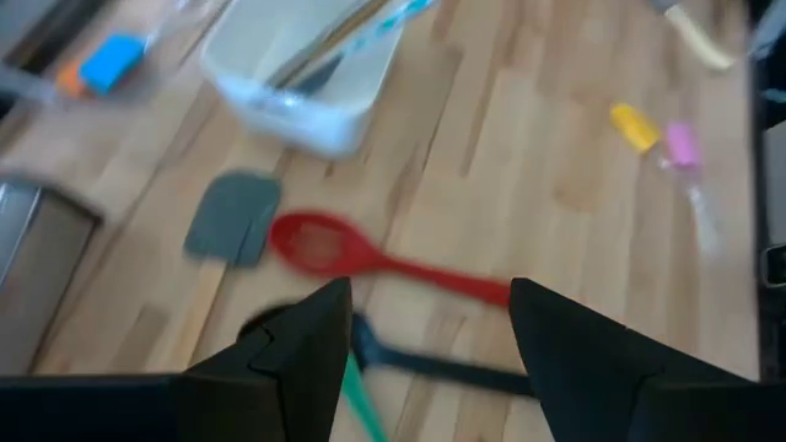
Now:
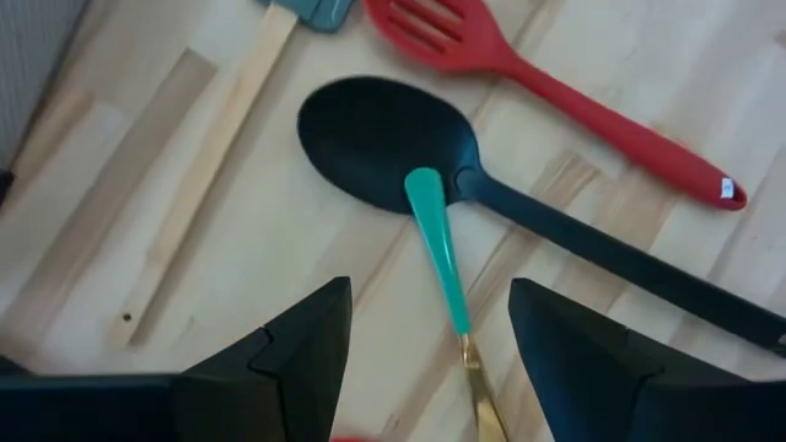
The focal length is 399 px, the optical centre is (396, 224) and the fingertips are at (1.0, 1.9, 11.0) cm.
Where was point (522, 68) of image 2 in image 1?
[392, 260]
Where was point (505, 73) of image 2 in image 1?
[380, 265]
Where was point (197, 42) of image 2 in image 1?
[152, 298]
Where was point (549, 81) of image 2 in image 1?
[413, 263]
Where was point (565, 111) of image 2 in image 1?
[427, 282]
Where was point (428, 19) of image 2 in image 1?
[319, 244]
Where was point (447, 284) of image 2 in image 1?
[375, 435]
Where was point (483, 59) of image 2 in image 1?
[363, 261]
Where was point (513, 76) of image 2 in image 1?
[387, 266]
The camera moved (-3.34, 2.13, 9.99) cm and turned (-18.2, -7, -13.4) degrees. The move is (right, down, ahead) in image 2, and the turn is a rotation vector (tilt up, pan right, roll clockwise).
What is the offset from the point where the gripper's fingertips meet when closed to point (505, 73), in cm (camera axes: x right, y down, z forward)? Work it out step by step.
Match in image 1: (380, 265)
Lens distortion: small
With the camera's turn undone = (380, 265) rotated by (18.2, 7, 13.4) degrees = (435, 139)
Shift in x = 435 - 505 = -70 px
Pixels from centre = 435 - 396 = 39 px
Depth = (focal length * move right - pixels from centre * move ahead) / shift = (399 * (-3.34) - 39 * 9.99) / (-70) = (-1332.66 - 389.61) / (-70) = -1722.27 / (-70) = 24.6 cm
Right of the camera = (x - centre x) * depth / focal length = (505 - 396) * 24.6 / 399 = 6.7 cm
Down from the camera = (y - centre y) * depth / focal length = (73 - 224) * 24.6 / 399 = -9.3 cm
From the fingertips = (right, down, depth) - fingertips = (6.7, -9.3, 24.6) - (1.0, 1.9, 11.0) = (5.7, -11.2, 13.6) cm
Between the fingers? no
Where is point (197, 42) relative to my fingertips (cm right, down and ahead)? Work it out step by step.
Match in image 1: (152, 298)
Lens distortion: small
With the camera's turn undone = (152, 298) rotated by (18.2, 7, 13.4) degrees = (216, 120)
Shift in y = 120 - 42 = 78 px
Pixels from centre = 120 - 224 = -104 px
Depth = (focal length * move down - pixels from centre * move ahead) / shift = (399 * 2.13 - (-104) * 9.99) / 78 = (849.87 - (-1038.96)) / 78 = 1888.83 / 78 = 24.2 cm
Right of the camera ~ -12.2 cm
Down from the camera ~ -11.2 cm
From the fingertips = (right, down, depth) - fingertips = (-12.2, -11.2, 24.2) - (1.0, 1.9, 11.0) = (-13.2, -13.1, 13.2) cm
Between the fingers? no
